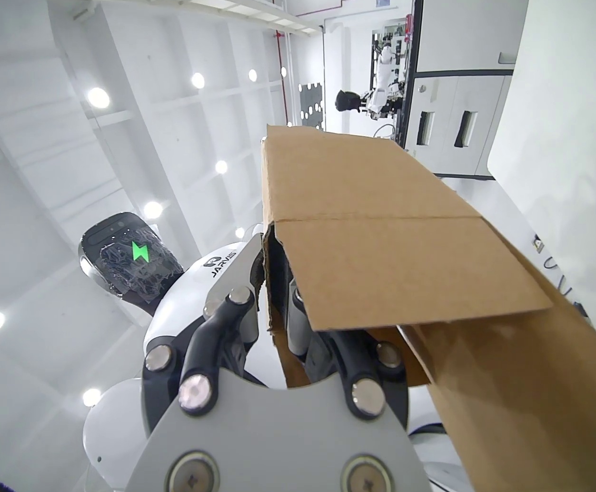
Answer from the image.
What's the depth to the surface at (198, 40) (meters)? Its depth is about 4.202 m.
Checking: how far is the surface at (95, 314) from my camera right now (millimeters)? Somewhere near 3185 mm.
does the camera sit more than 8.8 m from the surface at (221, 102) No.
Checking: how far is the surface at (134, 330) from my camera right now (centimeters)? Estimated at 377.8 cm.
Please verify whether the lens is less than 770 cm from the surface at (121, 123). Yes.
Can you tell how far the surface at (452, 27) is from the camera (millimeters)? About 632 mm from the camera.
